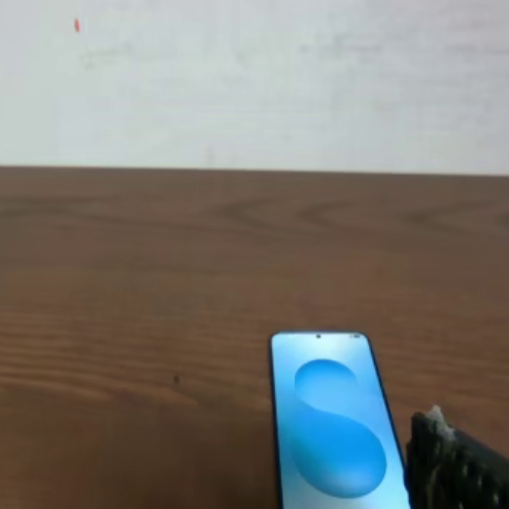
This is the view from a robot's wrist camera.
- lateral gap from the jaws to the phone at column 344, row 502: Right 3.1 inches.
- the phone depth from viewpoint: 10.8 inches.
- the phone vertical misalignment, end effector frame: Down 6.4 inches.
